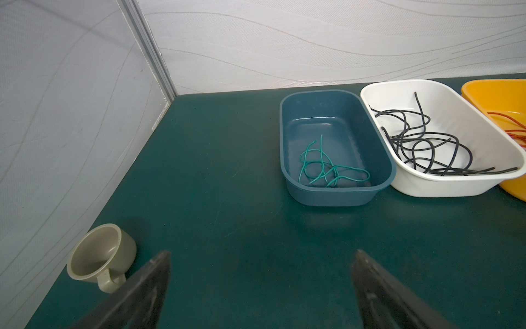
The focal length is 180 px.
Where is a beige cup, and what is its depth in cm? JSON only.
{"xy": [99, 254], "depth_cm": 27.5}
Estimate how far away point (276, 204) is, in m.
0.317
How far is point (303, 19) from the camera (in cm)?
45.7
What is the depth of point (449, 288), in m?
0.220
